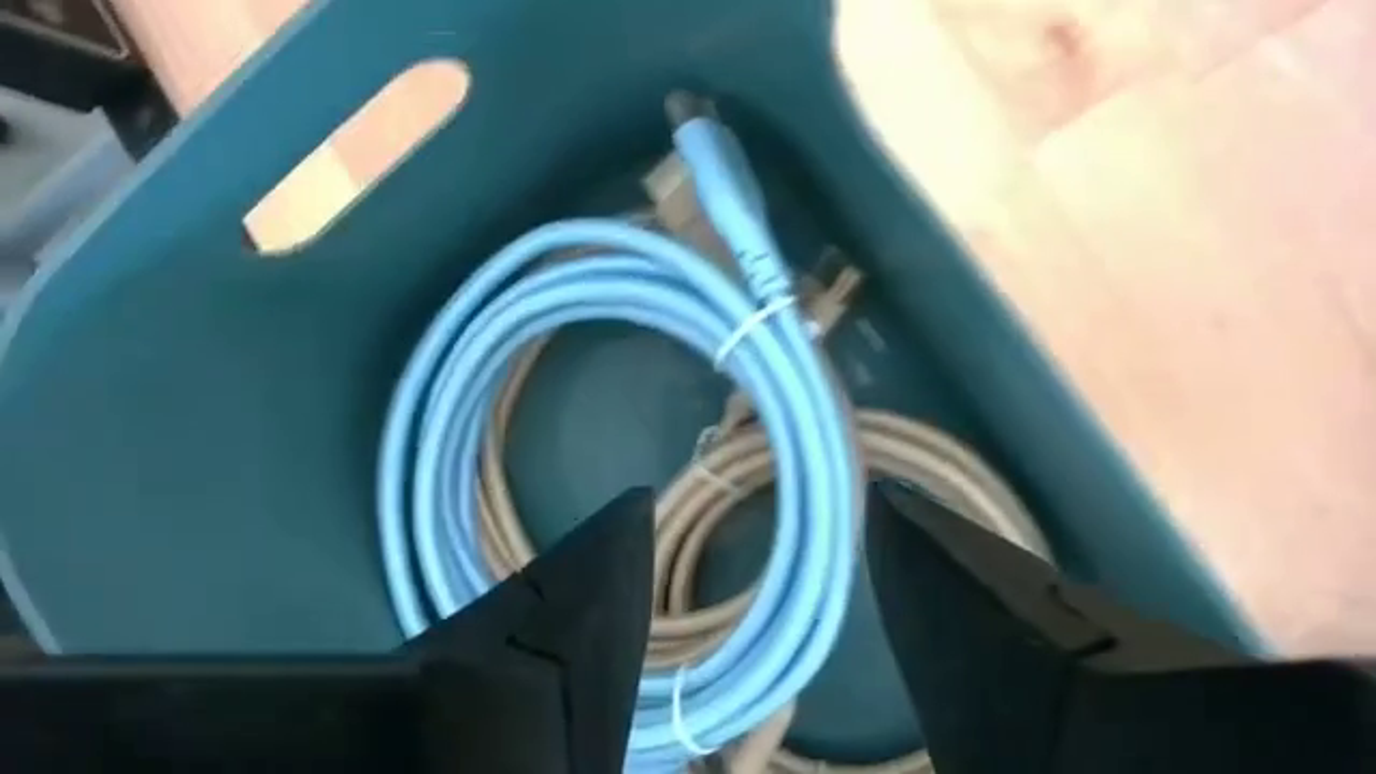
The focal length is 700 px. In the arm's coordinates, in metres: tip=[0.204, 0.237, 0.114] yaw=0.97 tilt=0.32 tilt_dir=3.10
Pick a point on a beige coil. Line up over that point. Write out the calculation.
Beige coil: at (938, 465)
Where the gripper would land: (777, 450)
Gap right in the picture ≈ 0.042 m
Gap up in the picture ≈ -0.008 m
Picture right, in the arm's axes = (cos(yaw), sin(yaw)) = (cos(0.97), sin(0.97)) = (0.565, 0.825)
Picture up, in the arm's axes = (-sin(yaw), cos(yaw)) = (-0.825, 0.565)
Move = gap right × picture right + gap up × picture up = 0.042 × (0.565, 0.825) + (-0.008) × (-0.825, 0.565) = (0.030, 0.030) m
Target = tip + move = (0.204, 0.237) + (0.030, 0.030) = (0.234, 0.267) m
Distance to move = √(0.030² + 0.030²) = 0.042 m
Lined up before the move (within 0.02 m)? 0.042 ≥ 0.02, so no
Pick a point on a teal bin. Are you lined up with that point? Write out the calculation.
Teal bin: at (256, 409)
Where the gripper would land: (777, 450)
Gap right in the picture ≈ -0.132 m
Gap up in the picture ≈ 0.009 m
Picture right, in the arm's axes = (cos(yaw), sin(yaw)) = (cos(0.97), sin(0.97)) = (0.565, 0.825)
Picture up, in the arm's axes = (-sin(yaw), cos(yaw)) = (-0.825, 0.565)
Move = gap right × picture right + gap up × picture up = -0.132 × (0.565, 0.825) + 0.009 × (-0.825, 0.565) = (-0.082, -0.104) m
Target = tip + move = (0.204, 0.237) + (-0.082, -0.104) = (0.122, 0.133) m
Distance to move = √((-0.082)² + (-0.104)²) = 0.132 m
Lined up (within 0.02 m)? 0.132 ≥ 0.02, so no
